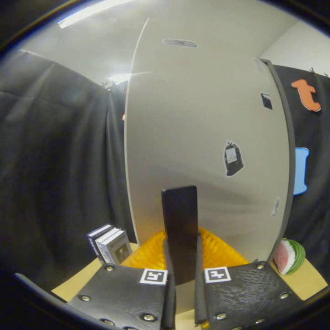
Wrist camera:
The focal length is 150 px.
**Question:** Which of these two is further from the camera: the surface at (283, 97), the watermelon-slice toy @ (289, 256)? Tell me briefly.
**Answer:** The more distant is the watermelon-slice toy @ (289, 256).

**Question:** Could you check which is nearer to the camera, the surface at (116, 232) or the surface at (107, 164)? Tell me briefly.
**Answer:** The surface at (116, 232), it seems.

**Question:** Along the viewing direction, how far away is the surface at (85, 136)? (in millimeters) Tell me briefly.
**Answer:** 832 mm.

